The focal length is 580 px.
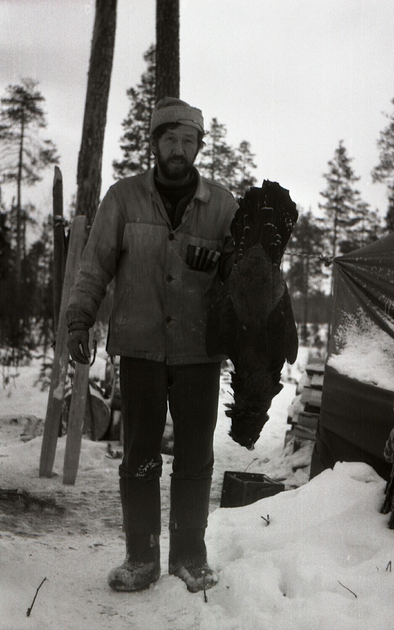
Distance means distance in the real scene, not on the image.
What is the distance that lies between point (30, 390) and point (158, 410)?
7.82 m

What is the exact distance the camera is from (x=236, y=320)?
281cm

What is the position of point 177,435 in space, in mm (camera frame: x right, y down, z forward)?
(-107, 659, 3176)

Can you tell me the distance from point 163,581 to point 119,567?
0.25 meters

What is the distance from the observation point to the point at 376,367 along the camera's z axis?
15.5 feet

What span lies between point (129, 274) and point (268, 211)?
827 millimetres

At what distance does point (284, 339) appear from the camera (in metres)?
2.82

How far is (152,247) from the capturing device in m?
3.07

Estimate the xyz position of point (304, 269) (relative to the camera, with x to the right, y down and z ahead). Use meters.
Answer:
(7.84, -3.29, 42.22)

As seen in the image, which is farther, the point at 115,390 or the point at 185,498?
the point at 115,390

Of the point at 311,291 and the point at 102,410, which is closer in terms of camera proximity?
the point at 102,410

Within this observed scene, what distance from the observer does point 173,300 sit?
3.08 m

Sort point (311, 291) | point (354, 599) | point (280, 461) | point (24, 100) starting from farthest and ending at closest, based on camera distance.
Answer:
point (311, 291) > point (24, 100) > point (280, 461) > point (354, 599)

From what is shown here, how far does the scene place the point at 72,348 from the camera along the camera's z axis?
118 inches

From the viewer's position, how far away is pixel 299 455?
654cm

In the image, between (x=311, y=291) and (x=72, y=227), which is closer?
(x=72, y=227)

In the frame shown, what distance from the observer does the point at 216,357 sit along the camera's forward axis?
3.09 m

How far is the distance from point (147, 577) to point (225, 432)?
17.2 ft

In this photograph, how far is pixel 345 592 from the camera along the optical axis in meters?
2.82

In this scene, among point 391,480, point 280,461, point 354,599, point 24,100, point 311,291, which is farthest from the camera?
point 311,291

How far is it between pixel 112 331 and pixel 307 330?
34213 millimetres

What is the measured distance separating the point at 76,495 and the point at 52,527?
892mm

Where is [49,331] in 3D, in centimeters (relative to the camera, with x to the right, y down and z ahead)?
(-410, 45, 1611)
